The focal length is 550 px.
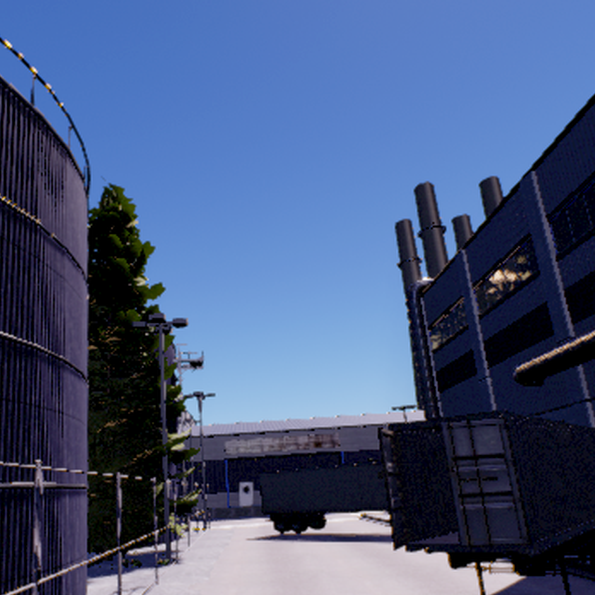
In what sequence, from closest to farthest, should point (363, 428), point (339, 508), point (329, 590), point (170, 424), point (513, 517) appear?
point (513, 517) → point (329, 590) → point (339, 508) → point (170, 424) → point (363, 428)

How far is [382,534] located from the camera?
29.2 m

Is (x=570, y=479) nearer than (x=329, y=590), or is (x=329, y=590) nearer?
(x=570, y=479)

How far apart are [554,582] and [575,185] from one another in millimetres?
14901

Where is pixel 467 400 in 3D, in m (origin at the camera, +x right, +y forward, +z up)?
(9.82, 33.88, -6.33)

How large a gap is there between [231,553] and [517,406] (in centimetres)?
1545

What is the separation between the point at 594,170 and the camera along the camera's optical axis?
2199cm

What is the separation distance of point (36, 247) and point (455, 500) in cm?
1055

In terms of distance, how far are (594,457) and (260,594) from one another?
9.49 metres

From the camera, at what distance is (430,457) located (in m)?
12.4

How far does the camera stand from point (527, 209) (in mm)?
26127

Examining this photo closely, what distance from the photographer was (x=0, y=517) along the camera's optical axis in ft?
31.9

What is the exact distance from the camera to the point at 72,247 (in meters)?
14.8

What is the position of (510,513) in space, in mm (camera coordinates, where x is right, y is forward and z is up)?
(3553, 9679, -3740)

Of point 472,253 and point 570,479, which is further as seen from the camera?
point 472,253

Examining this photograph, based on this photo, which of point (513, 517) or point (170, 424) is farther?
point (170, 424)

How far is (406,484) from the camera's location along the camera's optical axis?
11074mm

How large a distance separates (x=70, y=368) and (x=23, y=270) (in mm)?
3045

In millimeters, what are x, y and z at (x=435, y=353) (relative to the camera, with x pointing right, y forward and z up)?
(9071, 38885, -4005)

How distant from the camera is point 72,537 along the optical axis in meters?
12.5

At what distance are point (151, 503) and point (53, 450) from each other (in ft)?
38.2

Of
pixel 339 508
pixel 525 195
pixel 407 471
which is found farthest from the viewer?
pixel 339 508

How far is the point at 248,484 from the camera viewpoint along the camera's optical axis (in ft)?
194
